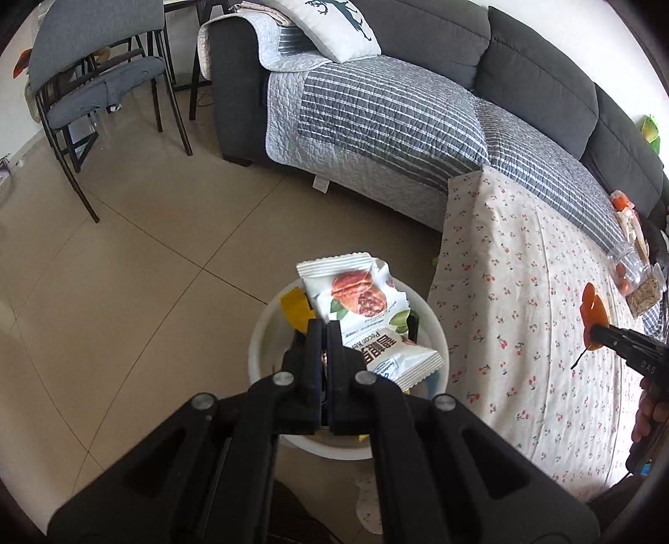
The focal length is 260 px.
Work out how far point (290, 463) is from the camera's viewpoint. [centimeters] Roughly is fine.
Approx. 38 cm.
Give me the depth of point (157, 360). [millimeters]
Approx. 446 mm.
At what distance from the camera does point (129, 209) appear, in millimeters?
Approx. 668 mm.
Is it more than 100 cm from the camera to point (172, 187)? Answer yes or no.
No.
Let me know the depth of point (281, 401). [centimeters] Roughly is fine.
Approx. 7 cm.
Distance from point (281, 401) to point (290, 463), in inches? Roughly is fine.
Approx. 18 in.
